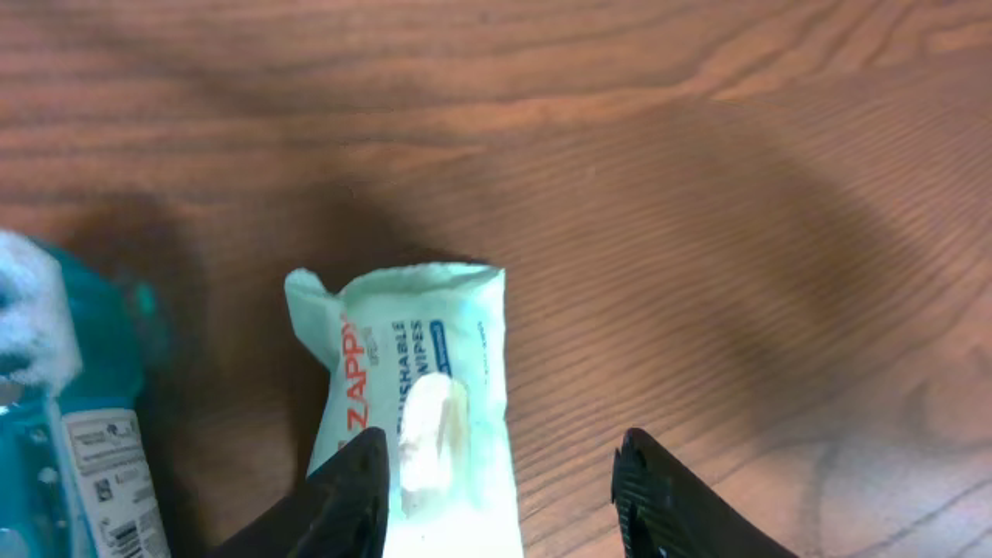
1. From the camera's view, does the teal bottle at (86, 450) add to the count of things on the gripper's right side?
no
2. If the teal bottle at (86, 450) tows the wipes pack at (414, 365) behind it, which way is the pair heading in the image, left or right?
left
